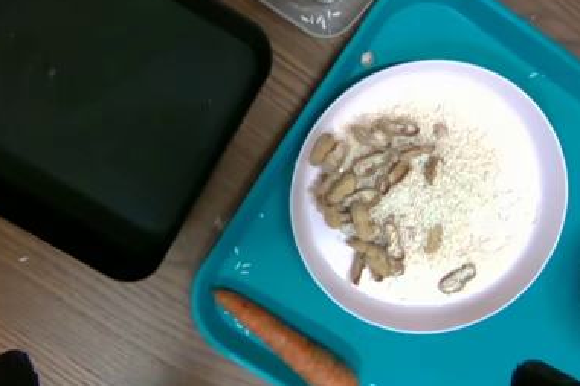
So in this shot, is the carrot at pixel (322,369) right or left of the white plate at pixel (431,78)?
Answer:
left
Vertical direction only, in the image: which way is the carrot at pixel (322,369) from the white plate at pixel (431,78), up or down?
Answer:
down
